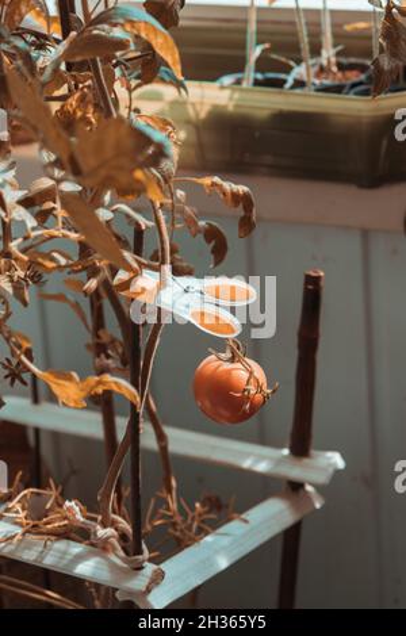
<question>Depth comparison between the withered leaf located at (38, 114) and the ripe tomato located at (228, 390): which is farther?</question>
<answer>The ripe tomato.</answer>
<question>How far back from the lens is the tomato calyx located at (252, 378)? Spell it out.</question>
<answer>One hundred forty-four centimetres.</answer>
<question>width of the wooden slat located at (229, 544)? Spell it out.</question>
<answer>Three centimetres.</answer>
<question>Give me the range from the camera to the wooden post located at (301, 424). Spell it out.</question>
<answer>One hundred seventy-three centimetres.</answer>
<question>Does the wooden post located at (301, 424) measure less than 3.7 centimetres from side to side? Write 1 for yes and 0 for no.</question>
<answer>1</answer>
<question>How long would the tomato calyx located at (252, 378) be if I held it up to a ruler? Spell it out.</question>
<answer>Five centimetres.</answer>
